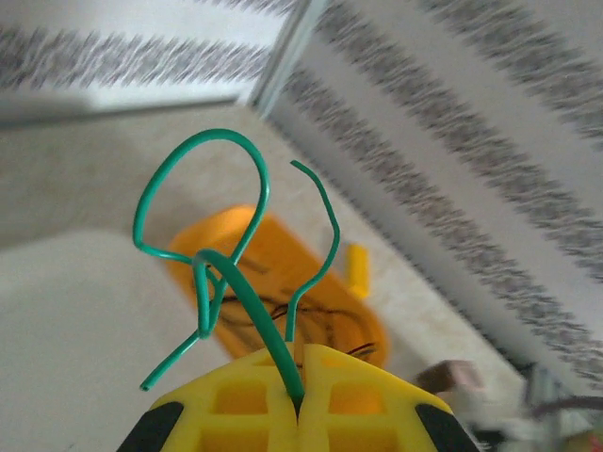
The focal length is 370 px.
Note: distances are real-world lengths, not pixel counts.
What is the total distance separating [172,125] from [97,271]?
0.305 m

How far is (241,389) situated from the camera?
0.236 ft

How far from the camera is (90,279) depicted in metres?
0.353

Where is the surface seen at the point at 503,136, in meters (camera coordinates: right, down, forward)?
(0.322, -0.144, 0.568)

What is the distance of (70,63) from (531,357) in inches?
33.27

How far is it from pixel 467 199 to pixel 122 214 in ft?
1.757

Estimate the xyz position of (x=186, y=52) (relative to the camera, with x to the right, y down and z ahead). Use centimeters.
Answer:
(-16.8, -27.2, 56.6)

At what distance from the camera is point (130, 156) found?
1.611ft

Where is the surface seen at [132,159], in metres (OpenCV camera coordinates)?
(-0.216, -0.092, 0.489)

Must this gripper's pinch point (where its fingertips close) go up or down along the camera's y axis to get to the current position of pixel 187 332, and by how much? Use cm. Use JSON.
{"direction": "down", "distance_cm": 5.7}

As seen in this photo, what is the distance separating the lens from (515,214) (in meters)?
0.595

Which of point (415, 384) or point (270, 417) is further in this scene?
point (415, 384)

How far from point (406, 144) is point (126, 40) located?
18.32 inches

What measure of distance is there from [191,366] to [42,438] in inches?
4.57

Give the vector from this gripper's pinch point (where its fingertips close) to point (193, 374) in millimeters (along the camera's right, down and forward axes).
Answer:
(-94, 98, 243)

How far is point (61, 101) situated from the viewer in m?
0.475

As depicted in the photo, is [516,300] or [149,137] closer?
[149,137]

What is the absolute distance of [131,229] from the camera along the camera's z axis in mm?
420

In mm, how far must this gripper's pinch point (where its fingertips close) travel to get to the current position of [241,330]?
324

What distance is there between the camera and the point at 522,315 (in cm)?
64.0

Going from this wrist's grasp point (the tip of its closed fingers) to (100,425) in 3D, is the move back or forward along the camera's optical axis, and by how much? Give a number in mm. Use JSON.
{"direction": "forward", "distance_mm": 195}

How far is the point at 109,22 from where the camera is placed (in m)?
0.446

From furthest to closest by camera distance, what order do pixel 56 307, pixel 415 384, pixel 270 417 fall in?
pixel 415 384, pixel 56 307, pixel 270 417

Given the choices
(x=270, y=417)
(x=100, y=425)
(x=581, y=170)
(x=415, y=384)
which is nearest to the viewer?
(x=270, y=417)

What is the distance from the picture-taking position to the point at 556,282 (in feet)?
1.949

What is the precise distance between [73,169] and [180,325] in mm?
245
